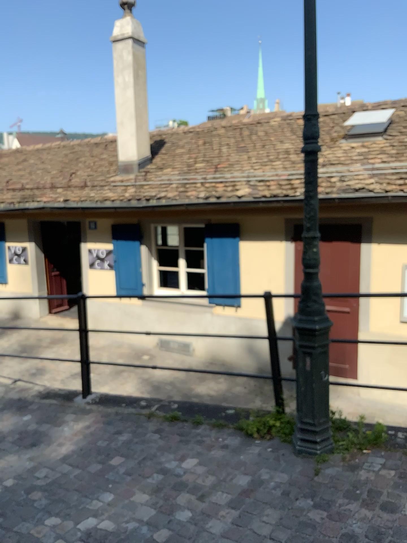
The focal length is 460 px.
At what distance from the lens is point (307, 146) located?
2.69 meters

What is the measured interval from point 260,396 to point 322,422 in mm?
912

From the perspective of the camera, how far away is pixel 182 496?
262 centimetres

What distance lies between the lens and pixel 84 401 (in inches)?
172

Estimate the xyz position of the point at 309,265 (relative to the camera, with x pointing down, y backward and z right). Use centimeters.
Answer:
(-3, -277, 64)

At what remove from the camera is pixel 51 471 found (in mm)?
3062

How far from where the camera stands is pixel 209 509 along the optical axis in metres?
2.48

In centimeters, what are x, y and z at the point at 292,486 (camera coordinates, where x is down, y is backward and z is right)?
(121, -258, 50)

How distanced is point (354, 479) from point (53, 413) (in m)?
2.71

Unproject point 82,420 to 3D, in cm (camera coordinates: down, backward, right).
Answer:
(128, -390, -104)

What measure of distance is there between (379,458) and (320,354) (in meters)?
0.72

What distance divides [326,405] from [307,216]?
3.96 feet

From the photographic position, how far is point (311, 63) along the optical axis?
266cm

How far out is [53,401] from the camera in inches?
176

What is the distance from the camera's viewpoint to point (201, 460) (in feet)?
9.75

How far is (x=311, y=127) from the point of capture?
2717 millimetres

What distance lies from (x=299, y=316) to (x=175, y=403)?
166 cm

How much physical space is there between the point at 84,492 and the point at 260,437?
3.93ft
